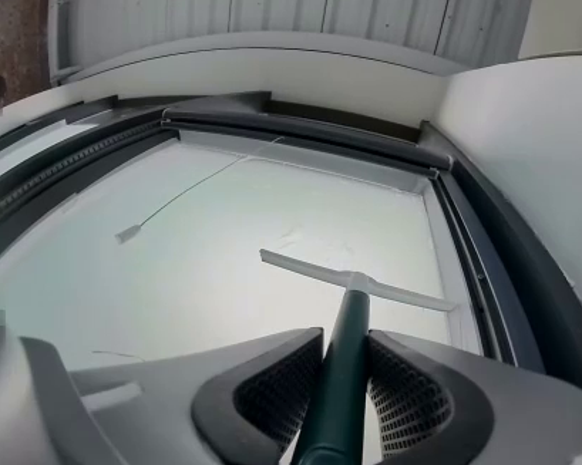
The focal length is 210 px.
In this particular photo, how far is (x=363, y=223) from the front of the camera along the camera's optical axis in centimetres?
35.1

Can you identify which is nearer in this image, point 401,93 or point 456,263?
point 456,263

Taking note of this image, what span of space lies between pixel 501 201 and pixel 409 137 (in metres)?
0.858

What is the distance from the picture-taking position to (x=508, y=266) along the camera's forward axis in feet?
0.501

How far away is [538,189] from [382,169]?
1.029 feet

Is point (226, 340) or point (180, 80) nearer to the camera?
point (226, 340)

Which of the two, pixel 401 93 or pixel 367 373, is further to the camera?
pixel 401 93

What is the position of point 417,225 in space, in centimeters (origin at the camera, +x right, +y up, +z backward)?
(22.9, 1.3, -34.7)

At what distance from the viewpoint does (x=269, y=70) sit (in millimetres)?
1051

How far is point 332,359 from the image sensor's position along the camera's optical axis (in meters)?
0.097

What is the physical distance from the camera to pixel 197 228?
336 mm

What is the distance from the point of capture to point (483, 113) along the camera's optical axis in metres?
0.323

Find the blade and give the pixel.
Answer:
(355, 282)

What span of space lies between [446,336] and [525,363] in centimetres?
10.7

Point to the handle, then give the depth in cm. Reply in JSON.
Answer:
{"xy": [333, 407], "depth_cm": 7.1}

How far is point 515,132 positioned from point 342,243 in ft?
1.147

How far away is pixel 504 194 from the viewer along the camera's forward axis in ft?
0.765

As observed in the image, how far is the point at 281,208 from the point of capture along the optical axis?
383 mm

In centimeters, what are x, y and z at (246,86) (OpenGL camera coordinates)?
(-29.5, 84.2, -114.8)
